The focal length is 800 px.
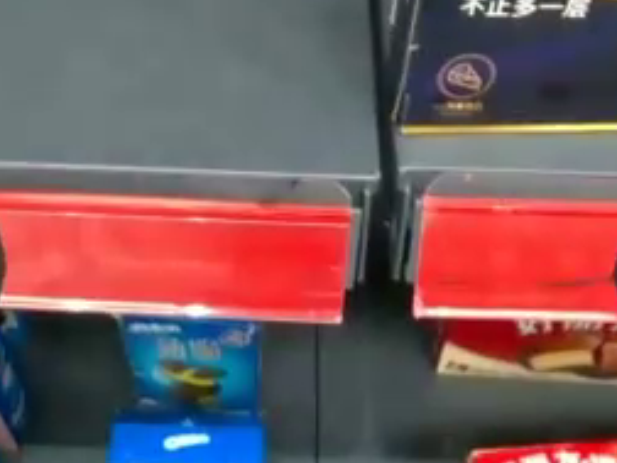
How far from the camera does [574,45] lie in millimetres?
235

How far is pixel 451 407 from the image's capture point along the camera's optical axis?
644 millimetres

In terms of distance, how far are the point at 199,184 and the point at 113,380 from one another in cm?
41.9

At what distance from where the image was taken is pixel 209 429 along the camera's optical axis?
47.0cm

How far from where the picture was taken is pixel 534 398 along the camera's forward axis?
0.651 m

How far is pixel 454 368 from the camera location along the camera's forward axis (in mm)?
666

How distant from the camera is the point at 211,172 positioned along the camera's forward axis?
0.243 metres

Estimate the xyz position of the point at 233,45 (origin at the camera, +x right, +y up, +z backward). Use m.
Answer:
(-0.026, 0.064, -0.281)

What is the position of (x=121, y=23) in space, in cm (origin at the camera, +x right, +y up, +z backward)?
(-6.7, 7.4, -28.7)

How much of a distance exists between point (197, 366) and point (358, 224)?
356 millimetres

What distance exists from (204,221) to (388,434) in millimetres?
427

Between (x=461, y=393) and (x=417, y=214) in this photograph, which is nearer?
(x=417, y=214)

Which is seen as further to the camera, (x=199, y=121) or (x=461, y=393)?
(x=461, y=393)

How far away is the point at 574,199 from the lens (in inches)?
9.82

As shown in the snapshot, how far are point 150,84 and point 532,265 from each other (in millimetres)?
135

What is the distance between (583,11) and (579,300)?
0.281 feet

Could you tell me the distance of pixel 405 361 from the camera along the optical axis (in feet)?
2.188

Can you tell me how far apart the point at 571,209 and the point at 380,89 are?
0.073 meters

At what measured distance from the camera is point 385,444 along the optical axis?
623 millimetres

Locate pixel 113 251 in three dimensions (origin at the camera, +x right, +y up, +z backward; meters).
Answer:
(-0.061, -0.006, -0.247)
